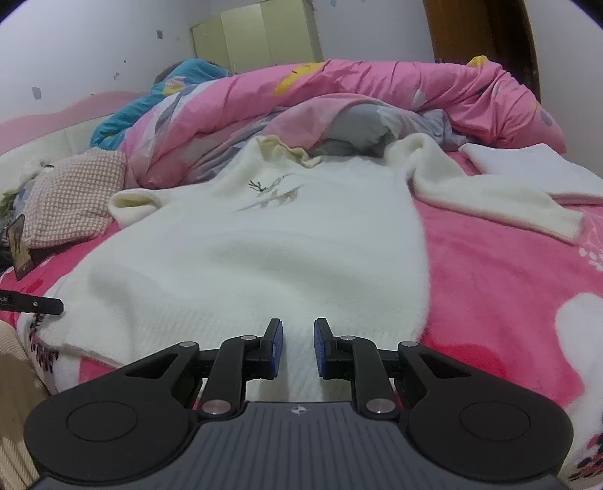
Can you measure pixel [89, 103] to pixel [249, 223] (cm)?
161.8 centimetres
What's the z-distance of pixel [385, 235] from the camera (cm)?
24.2 centimetres
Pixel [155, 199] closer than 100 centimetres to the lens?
yes
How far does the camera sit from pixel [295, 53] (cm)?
183.1 centimetres
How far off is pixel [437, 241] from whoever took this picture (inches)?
9.7 inches
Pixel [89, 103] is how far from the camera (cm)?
109.4 centimetres
